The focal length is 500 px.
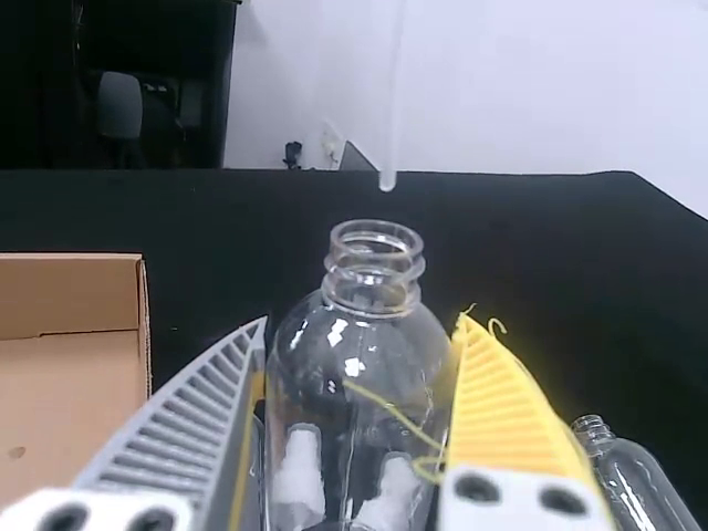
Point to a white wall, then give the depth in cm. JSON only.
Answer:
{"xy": [531, 77], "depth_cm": 91.3}

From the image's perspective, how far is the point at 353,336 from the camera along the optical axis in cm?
10.7

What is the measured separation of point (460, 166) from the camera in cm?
109.3

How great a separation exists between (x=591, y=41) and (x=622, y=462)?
2.455ft

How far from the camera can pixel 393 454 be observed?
106 millimetres

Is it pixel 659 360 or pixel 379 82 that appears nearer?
pixel 659 360

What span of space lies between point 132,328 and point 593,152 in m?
0.790

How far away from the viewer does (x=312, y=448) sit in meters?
0.109

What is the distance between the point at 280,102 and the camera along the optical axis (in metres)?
1.645

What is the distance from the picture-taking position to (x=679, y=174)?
732mm

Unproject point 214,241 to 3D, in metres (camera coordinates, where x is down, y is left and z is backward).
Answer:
(-0.014, 0.106, -0.420)

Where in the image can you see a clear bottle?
(360, 377)

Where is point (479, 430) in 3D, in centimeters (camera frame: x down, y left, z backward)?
(3.2, -2.5, -9.3)

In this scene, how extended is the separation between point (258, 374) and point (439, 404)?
0.041 meters

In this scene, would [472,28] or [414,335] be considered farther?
[472,28]

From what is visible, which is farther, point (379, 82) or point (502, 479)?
point (379, 82)

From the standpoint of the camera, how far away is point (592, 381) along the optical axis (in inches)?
14.28

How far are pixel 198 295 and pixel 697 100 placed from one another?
0.729 metres

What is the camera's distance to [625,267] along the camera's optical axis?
1.749 ft
